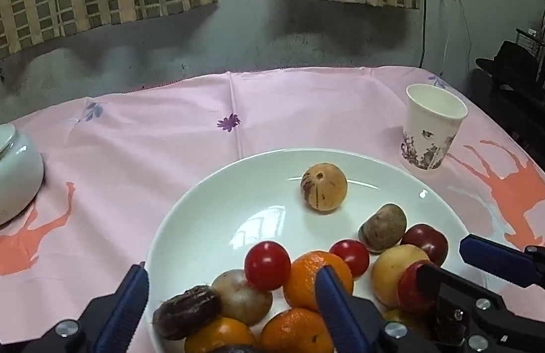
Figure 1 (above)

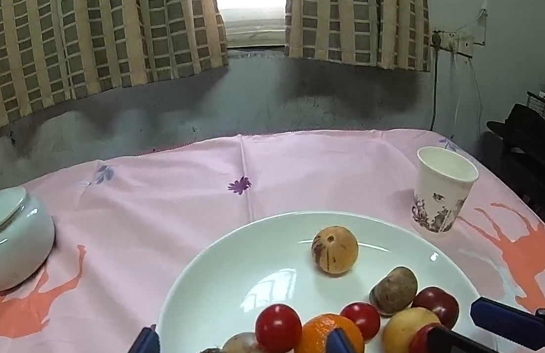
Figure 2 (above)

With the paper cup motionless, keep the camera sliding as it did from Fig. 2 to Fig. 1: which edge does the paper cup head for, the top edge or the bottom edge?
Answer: the top edge
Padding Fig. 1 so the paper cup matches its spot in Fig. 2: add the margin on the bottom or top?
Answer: top
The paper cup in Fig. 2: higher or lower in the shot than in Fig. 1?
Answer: lower
